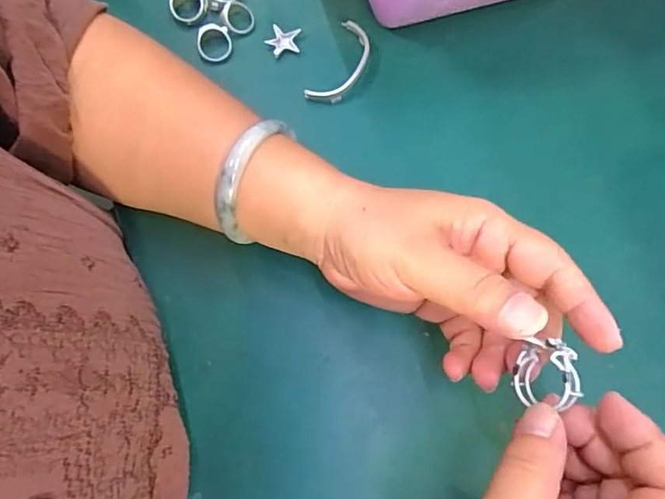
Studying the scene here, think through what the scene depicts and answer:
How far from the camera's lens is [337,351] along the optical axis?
0.293 m

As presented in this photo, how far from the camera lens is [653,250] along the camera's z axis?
12.32 inches

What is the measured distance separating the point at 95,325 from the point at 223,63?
21.2 centimetres

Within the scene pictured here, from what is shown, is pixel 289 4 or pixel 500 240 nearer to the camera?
pixel 500 240

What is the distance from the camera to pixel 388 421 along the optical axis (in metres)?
0.285

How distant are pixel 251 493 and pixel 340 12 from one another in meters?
0.311

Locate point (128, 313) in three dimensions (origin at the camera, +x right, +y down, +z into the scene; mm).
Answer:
(-91, 29, 227)

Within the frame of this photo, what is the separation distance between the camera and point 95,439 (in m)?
0.197

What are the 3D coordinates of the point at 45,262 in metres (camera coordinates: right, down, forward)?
(-0.111, 0.005, 0.196)

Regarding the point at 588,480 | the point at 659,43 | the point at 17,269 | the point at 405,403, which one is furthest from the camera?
the point at 659,43

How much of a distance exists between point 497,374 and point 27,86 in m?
0.247

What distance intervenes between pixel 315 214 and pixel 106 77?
129 millimetres

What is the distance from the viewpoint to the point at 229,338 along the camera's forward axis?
0.296 m

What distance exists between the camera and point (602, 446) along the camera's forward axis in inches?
7.86

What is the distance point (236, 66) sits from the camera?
0.348m

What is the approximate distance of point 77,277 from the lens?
0.207 metres

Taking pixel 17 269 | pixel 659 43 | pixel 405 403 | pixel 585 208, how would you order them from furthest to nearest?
pixel 659 43, pixel 585 208, pixel 405 403, pixel 17 269

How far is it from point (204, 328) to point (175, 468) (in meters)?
0.077

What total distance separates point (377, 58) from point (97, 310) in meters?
0.245

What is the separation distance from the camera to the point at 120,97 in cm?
25.5

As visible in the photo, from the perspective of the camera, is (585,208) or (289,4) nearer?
(585,208)

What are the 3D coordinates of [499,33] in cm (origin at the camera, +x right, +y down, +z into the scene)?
(11.5, -15.0, 35.6)

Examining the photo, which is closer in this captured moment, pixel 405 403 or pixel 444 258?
pixel 444 258
